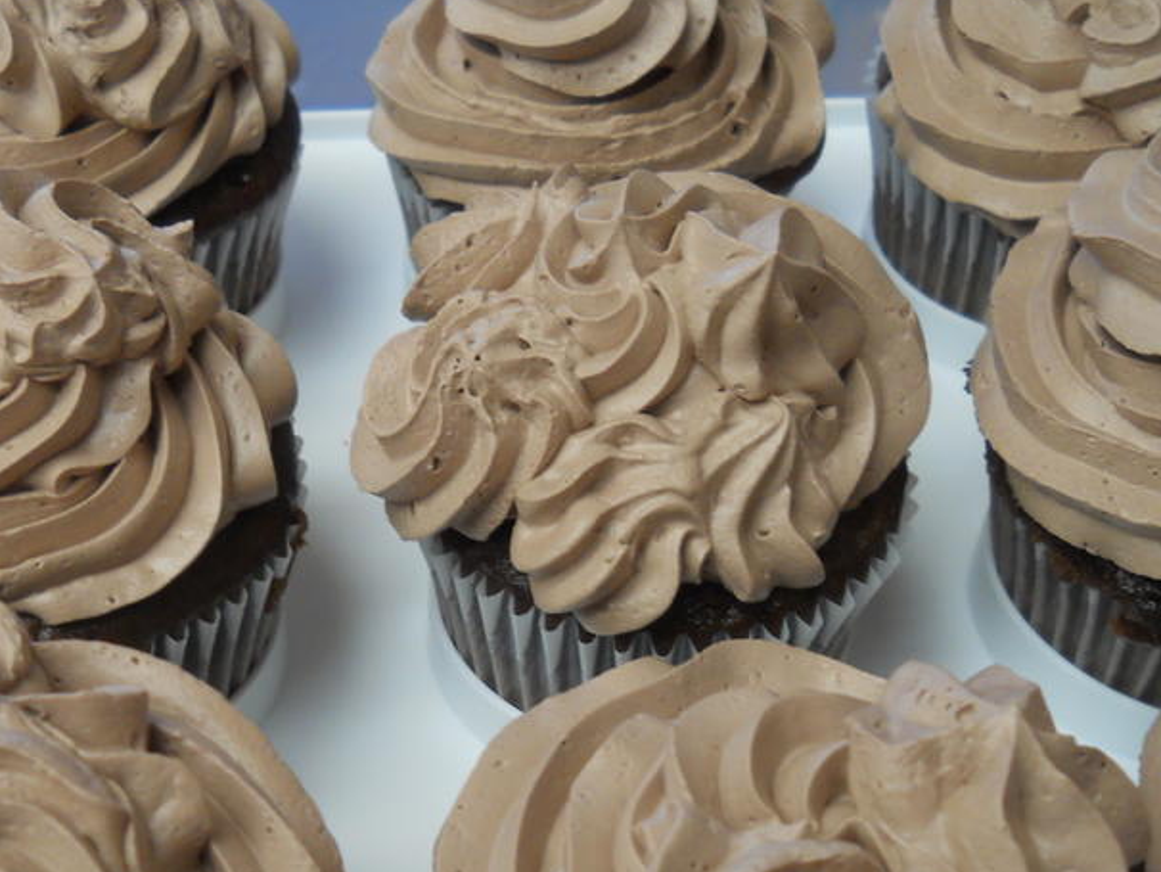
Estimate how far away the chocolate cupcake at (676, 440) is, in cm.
24.3
